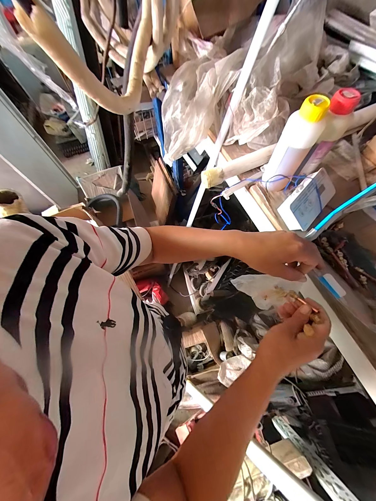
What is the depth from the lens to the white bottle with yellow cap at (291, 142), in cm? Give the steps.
Edge pixels: (326, 96), (266, 189)
Actual size across the line of sight ~ 24.1 cm
Apparent size = sqrt((326 - 266)**2 + (189 - 96)**2) = 111 px
Focal length ~ 180 px
Distance = focal length * actual size / apparent size = 180 * 24.1 / 111 = 39.1 cm
